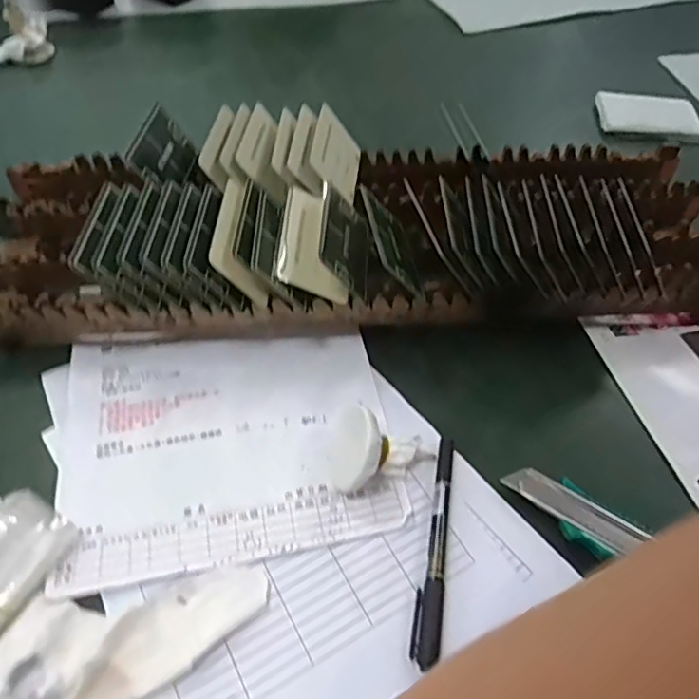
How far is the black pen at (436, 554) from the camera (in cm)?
33.4
